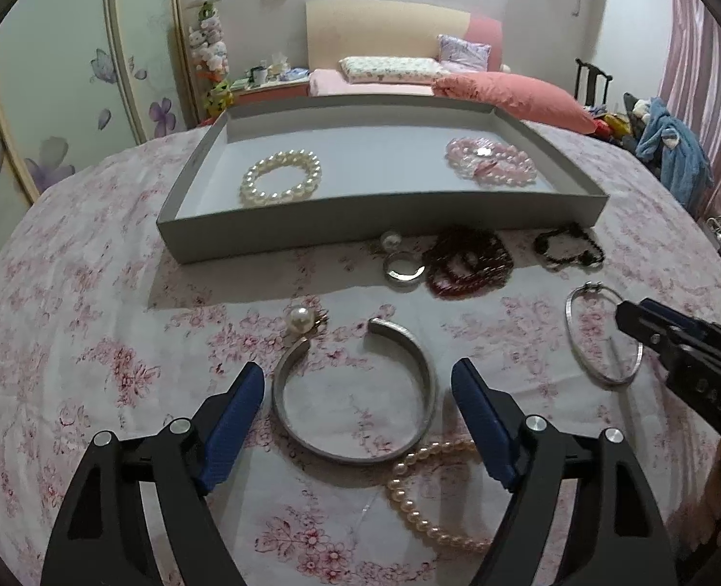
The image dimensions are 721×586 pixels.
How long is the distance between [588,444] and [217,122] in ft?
1.145

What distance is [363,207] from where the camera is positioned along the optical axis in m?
0.153

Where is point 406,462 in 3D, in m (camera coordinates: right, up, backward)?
(0.017, -0.064, -0.100)

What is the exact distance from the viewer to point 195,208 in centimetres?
19.1

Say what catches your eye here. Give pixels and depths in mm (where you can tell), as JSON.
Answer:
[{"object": "tray", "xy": [200, 166], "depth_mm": 202}, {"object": "small silver ring", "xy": [400, 268]}]

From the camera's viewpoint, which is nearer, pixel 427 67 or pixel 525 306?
pixel 525 306

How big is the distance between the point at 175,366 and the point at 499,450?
0.140 m

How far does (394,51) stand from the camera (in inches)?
61.75

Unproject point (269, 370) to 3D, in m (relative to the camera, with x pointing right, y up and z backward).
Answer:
(-0.040, -0.035, -0.126)

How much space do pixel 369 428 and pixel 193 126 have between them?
2.324m

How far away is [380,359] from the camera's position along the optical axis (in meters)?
0.131

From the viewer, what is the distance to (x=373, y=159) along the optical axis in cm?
23.8

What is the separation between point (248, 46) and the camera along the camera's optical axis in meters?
1.404

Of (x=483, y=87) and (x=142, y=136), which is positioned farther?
(x=142, y=136)

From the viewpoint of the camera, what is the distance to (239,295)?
0.495 ft

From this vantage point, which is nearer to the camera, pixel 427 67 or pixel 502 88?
pixel 502 88

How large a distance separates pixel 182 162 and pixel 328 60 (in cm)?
195.6

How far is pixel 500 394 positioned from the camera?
0.087 m
